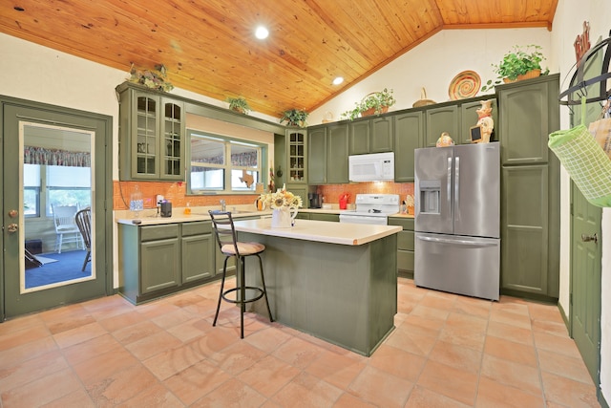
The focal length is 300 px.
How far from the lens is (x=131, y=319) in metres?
2.92

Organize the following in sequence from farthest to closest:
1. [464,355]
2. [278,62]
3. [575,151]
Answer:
[278,62] > [464,355] > [575,151]

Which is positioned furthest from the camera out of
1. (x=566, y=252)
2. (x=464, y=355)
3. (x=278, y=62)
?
(x=278, y=62)

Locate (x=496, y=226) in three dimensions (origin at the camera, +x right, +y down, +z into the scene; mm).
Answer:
(2168, 259, 3357)

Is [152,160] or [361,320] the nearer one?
[361,320]

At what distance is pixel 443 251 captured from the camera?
12.0 feet

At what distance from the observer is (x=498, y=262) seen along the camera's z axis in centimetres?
336

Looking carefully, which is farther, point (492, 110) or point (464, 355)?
point (492, 110)

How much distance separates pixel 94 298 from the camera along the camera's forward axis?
347 cm

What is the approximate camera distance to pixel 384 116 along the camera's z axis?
4723 mm

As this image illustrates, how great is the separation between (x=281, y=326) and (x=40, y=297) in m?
2.57

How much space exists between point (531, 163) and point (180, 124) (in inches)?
168

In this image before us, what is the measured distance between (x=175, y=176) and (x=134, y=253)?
1.11m

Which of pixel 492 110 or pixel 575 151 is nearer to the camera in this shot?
pixel 575 151

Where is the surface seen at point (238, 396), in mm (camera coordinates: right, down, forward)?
(-412, 1175, 1815)

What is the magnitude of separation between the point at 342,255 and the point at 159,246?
7.43 ft

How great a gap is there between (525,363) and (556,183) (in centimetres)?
202

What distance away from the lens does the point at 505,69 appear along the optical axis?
3.41 m

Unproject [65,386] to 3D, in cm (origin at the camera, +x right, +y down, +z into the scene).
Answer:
(-156, 118, 192)

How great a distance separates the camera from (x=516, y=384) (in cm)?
192

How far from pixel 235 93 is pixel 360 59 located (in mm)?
2112

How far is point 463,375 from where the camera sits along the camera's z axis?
79.4 inches

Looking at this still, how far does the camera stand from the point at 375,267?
2316 millimetres
